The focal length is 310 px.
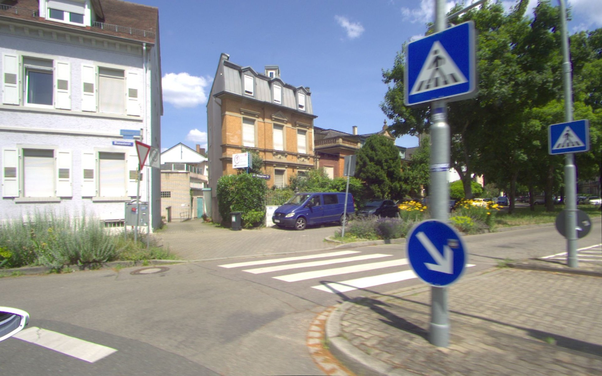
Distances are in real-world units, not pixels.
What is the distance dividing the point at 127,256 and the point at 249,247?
365 cm

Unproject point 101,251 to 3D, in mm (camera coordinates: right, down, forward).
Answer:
(-4698, 1305, 7240)

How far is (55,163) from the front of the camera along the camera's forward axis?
12819mm

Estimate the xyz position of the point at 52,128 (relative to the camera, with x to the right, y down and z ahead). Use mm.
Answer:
(-10268, -2572, 12722)

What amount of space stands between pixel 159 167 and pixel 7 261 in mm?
4021

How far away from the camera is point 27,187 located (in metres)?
12.5

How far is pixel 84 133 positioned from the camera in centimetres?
1317

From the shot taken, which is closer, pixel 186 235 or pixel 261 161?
pixel 186 235

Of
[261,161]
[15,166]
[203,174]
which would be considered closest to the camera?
[15,166]

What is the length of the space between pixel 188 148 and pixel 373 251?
66.6 meters

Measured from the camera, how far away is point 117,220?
13.6 metres

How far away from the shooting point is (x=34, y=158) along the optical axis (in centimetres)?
1262

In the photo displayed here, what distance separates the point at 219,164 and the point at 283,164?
4.67 m

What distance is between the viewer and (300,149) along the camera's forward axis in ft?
81.0

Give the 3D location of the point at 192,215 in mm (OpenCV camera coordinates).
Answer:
(-13895, 2704, 39203)

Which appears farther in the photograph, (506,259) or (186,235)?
(186,235)

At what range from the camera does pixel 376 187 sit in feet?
85.8

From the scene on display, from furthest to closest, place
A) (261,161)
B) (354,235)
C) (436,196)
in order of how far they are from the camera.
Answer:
(436,196)
(261,161)
(354,235)

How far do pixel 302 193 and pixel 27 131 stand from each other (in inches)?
531

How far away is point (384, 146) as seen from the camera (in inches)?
1084

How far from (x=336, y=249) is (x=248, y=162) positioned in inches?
343

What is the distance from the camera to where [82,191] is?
1315cm

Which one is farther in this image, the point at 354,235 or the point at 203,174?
the point at 203,174
